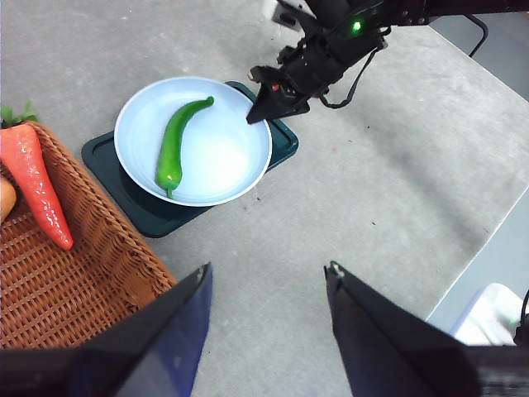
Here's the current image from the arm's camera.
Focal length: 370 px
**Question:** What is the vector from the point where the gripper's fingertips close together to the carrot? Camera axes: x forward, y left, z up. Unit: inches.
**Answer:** (10.4, 10.1, 3.0)

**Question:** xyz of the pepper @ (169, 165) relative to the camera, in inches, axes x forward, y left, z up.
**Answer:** (18.0, 4.8, 1.6)

